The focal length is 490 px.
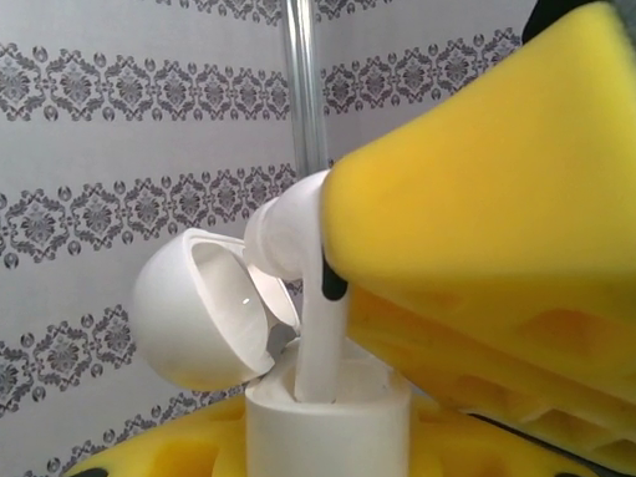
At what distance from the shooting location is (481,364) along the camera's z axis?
0.206 feet

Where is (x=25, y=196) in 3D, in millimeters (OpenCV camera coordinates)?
(-278, -40, 467)

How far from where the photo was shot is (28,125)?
46.7 cm

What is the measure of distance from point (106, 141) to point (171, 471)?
51.2cm

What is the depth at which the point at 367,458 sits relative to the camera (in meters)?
0.07

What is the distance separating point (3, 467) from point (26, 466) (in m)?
0.02

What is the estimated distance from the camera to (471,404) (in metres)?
0.08

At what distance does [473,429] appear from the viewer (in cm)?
7.7

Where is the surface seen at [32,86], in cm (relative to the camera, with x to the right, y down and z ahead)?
(-27.2, -14.5, 46.9)

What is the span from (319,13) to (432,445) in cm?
74.0

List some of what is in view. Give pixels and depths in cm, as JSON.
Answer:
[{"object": "white charging case", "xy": [324, 448], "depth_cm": 6.4}, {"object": "white earbud", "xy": [320, 349], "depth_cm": 6.8}]

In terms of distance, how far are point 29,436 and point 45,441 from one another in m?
0.02

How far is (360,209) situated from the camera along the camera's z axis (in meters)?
0.06

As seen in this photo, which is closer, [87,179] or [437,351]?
[437,351]

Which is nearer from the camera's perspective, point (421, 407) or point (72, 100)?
point (421, 407)

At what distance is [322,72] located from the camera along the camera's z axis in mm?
736

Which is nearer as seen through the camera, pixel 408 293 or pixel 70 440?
pixel 408 293

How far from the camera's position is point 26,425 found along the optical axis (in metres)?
0.47
